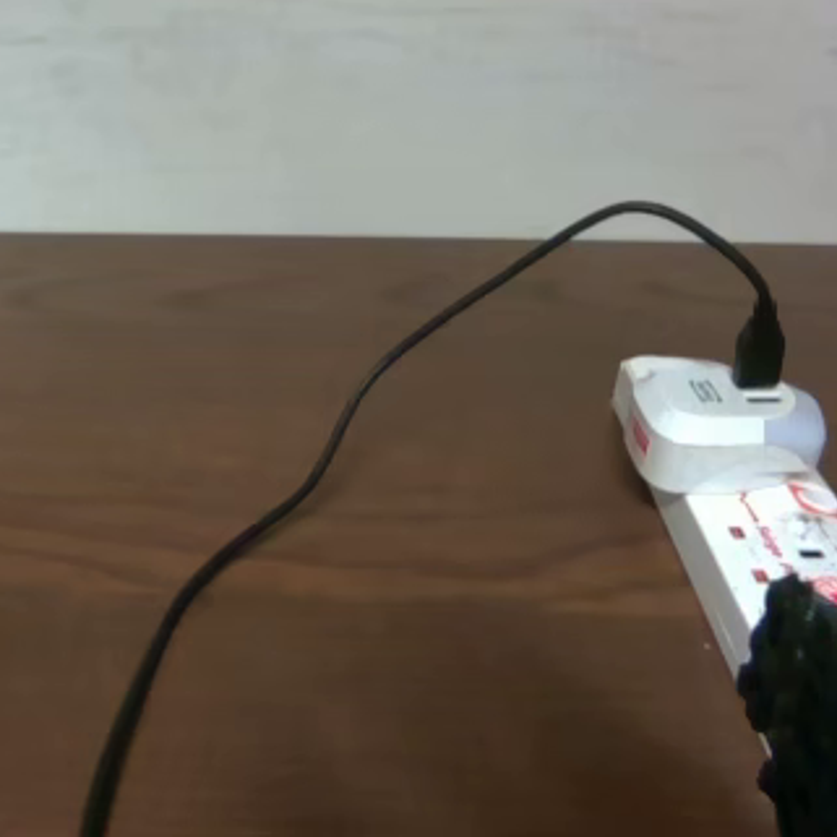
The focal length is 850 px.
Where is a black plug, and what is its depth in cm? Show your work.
Pixel: (762, 345)
Edge pixels: (758, 303), (758, 387)
Size in the image = 387 - 303 = 84 px
Real size ≈ 3.4 cm
Depth = focal length × real size / size in the image = 850 × 3.4 / 84 = 34.4 cm
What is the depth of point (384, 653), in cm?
30.5
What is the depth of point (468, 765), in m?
0.265
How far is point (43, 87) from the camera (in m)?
0.586
